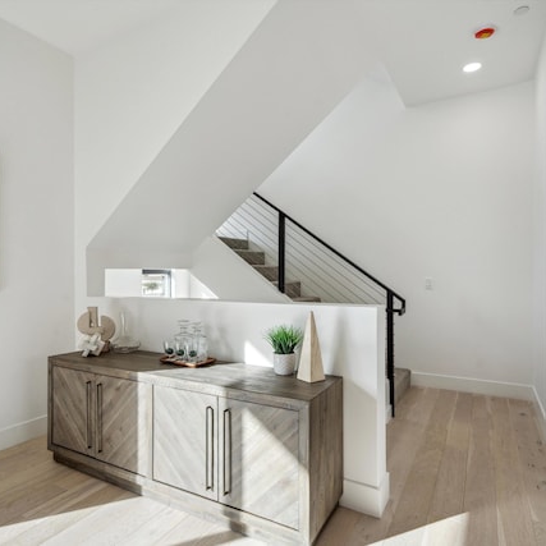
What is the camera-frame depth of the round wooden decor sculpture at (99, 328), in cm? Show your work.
Opposite edges: (76, 324), (115, 324)
Physical span across the view ≈ 26.5 cm
Span in pixels = 115 - 76 = 39 px
Focal length ≈ 400 px
Distance = focal length · physical span / span in pixels = 400 · 26.5 / 39 = 271.8 cm
